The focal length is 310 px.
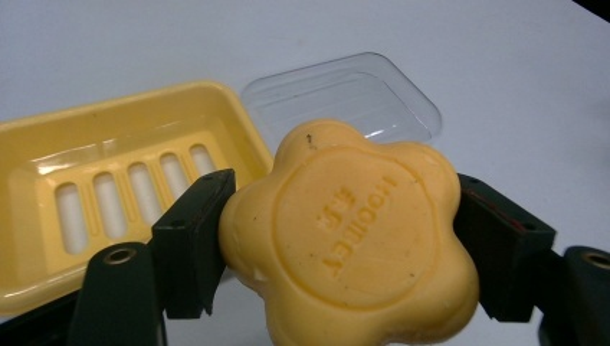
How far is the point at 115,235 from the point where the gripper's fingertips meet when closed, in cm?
11.8

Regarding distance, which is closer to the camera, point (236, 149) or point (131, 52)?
point (236, 149)

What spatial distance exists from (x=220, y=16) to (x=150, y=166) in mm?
176

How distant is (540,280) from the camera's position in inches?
2.59

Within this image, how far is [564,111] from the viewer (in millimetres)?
287

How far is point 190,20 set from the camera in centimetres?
27.2

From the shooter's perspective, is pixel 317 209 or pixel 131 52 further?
pixel 131 52

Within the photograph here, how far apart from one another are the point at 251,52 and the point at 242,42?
0.015 metres

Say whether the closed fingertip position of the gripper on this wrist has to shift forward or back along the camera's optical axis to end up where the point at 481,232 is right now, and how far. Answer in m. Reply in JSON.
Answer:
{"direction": "back", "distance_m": 0.037}

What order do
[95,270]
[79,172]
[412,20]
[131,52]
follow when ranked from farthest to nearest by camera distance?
[412,20] → [131,52] → [79,172] → [95,270]

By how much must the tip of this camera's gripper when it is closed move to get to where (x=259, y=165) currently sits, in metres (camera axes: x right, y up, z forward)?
(-0.034, 0.011, 0.051)

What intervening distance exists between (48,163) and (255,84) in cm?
14.0

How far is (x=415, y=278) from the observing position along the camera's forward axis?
5.6 cm

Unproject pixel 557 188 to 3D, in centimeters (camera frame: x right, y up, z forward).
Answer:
(18.9, -1.0, 23.2)

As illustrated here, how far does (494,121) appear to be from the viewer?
0.263 m

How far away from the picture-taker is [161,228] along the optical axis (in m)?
0.064

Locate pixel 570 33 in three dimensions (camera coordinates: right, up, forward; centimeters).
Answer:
(32.5, 17.3, 38.0)

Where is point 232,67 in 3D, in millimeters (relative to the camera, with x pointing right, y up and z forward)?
(-59, 86, 248)

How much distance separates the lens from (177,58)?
244mm

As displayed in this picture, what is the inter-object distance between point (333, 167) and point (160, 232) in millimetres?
38

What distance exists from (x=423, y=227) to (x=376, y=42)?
281mm

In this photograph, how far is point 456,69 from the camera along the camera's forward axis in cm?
29.6

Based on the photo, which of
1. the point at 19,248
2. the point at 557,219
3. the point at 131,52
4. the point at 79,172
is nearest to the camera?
the point at 19,248

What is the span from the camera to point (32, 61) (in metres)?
0.219

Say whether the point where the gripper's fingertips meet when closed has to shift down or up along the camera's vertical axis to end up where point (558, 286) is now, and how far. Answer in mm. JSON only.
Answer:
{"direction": "down", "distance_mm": 17}

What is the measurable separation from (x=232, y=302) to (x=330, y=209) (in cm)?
11.7

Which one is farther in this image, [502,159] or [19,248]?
[502,159]
